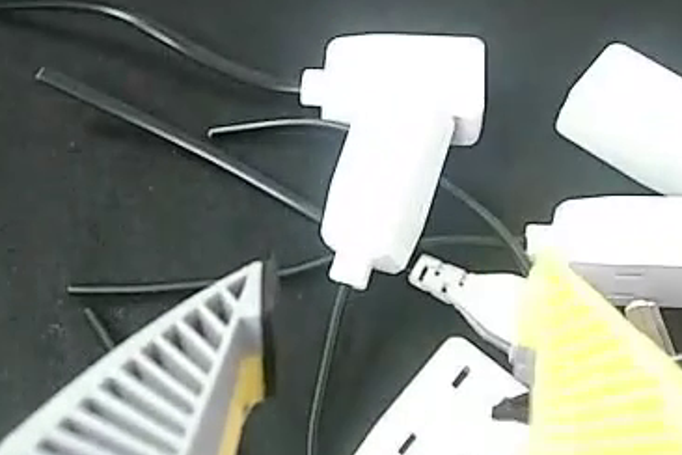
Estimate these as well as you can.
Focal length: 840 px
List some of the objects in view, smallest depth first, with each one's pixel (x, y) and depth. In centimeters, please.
white power plug: [489, 303]; 23.0 cm
black cable: [492, 220]; 24.4 cm
white power plug: [403, 101]; 24.5 cm
black cable: [69, 86]; 27.4 cm

